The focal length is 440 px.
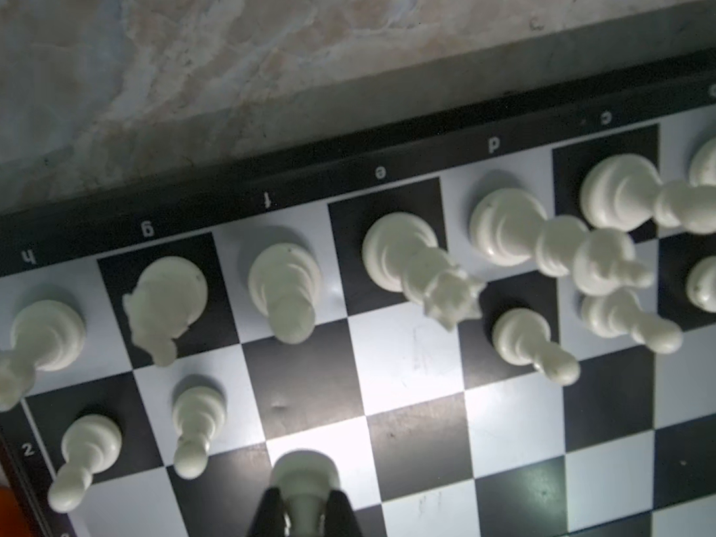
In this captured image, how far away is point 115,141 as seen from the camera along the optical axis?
0.386 feet

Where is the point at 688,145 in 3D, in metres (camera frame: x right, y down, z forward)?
(0.091, -0.033, 0.138)

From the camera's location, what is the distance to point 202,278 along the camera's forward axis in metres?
0.113

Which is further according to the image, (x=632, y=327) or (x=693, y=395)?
(x=693, y=395)

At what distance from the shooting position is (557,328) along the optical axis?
0.145 m

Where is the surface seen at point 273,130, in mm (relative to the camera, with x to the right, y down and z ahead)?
(-25, -38, 127)

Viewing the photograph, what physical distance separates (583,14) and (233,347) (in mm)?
137

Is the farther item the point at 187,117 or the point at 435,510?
the point at 435,510

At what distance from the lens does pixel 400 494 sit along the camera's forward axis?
0.494ft

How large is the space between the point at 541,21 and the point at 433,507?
0.479 feet

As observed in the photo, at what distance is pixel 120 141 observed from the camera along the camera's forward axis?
0.387 feet

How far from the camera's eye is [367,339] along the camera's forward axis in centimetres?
13.2

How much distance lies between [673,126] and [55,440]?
195mm

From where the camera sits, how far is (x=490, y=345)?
5.59 inches

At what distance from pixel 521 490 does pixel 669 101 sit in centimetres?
12.0

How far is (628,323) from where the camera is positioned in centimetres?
13.5

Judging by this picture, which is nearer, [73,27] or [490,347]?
[73,27]

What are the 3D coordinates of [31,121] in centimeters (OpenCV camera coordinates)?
(-9.1, -3.8, 11.1)

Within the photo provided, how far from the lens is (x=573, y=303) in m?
0.144

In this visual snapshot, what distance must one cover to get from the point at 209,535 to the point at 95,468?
0.146ft

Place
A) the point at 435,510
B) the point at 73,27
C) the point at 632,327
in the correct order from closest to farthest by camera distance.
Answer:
the point at 73,27, the point at 632,327, the point at 435,510

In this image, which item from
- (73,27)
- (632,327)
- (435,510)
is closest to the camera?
(73,27)

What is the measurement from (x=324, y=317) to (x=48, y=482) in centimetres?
9.6
